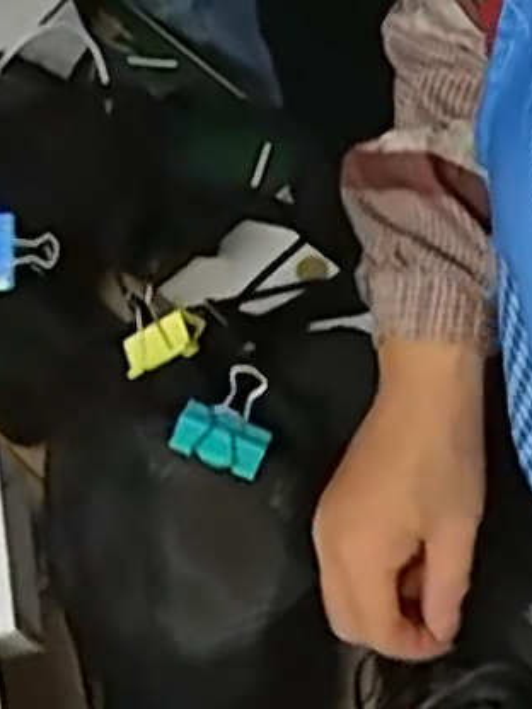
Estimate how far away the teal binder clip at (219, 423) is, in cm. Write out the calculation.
Endpoints: (252, 365), (208, 466)
Physical size: about 5.0 cm
Apparent size = sqrt((252 - 208)^2 + (466 - 365)^2) = 110 px
Focal length: about 1200 px
Depth = focal length * physical size / apparent size = 1200 * 5.0 / 110 = 54.5 cm
